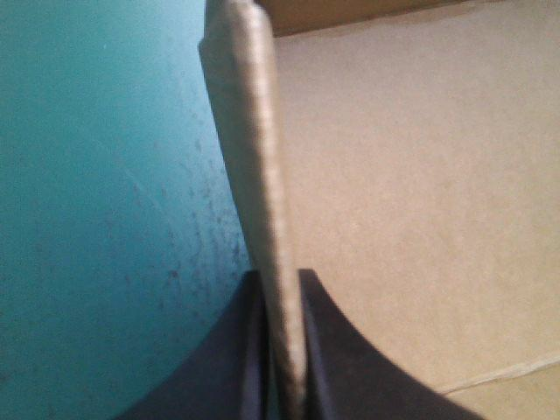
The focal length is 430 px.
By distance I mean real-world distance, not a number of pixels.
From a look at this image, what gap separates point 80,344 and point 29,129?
0.137 meters

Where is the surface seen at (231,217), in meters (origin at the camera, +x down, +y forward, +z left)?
(0.018, 0.267, 0.028)

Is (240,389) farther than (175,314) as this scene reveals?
No

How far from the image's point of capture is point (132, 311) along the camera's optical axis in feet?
0.836

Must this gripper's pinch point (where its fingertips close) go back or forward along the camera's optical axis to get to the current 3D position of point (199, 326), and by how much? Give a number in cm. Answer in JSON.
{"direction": "forward", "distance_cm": 13.4}

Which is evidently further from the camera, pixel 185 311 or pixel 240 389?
pixel 185 311

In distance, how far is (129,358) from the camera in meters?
0.249

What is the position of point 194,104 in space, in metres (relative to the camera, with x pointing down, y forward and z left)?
(-0.055, 0.282, 0.053)

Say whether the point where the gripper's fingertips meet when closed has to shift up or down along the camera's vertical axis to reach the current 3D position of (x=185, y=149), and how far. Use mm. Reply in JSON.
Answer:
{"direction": "up", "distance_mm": 57}

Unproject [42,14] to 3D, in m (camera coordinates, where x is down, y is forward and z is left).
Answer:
(-0.118, 0.295, 0.158)

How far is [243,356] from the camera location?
7.6 centimetres

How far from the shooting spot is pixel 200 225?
26.6 centimetres

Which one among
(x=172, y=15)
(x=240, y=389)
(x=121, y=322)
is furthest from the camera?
(x=172, y=15)

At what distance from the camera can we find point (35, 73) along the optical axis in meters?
0.285

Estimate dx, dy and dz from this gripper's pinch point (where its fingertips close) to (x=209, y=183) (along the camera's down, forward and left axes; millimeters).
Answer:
(-35, 151, 44)

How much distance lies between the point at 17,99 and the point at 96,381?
0.182 metres

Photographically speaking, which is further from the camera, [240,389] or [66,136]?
[66,136]

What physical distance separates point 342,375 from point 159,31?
27.8cm

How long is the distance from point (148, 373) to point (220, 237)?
8.6 cm

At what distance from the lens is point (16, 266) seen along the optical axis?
25.9 centimetres

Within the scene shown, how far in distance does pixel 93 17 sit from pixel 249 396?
0.980ft

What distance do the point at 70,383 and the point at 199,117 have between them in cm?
17.3

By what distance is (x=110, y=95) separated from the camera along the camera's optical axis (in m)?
0.283

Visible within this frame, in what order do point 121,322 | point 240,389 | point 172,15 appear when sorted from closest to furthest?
point 240,389, point 121,322, point 172,15

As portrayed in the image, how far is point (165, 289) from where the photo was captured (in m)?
0.258

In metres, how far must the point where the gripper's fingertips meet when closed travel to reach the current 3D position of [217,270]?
0.146

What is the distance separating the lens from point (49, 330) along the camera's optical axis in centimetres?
25.2
